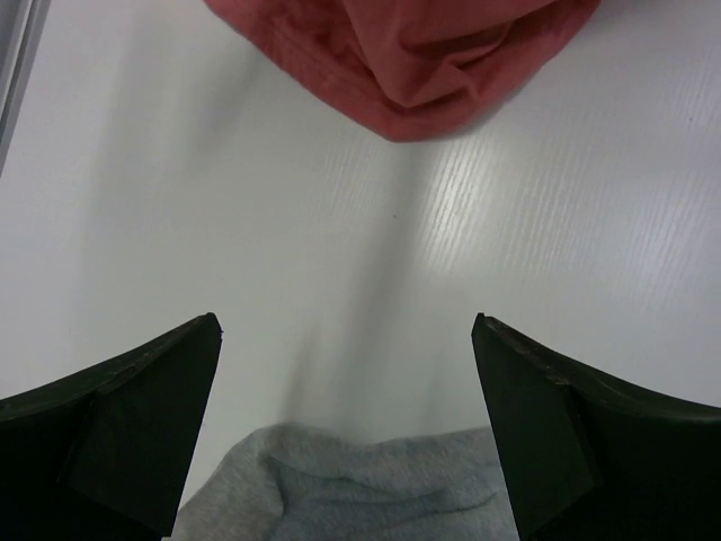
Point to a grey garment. (x=350, y=490)
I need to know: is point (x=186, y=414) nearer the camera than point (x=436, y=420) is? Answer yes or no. Yes
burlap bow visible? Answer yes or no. No
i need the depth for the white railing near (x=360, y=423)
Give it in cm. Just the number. Not in this picture
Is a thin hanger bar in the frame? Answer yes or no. No
